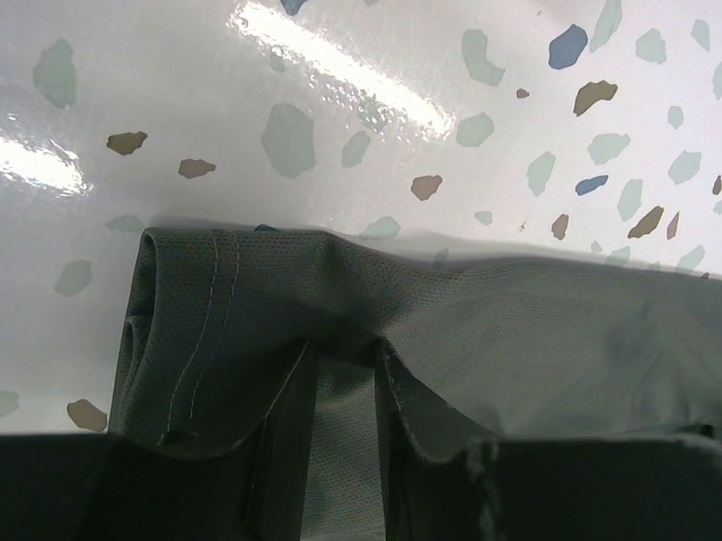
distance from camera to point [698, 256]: 222 mm
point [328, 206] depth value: 133 mm
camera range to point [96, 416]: 132 mm
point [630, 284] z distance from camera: 205 mm
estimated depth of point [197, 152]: 112 mm
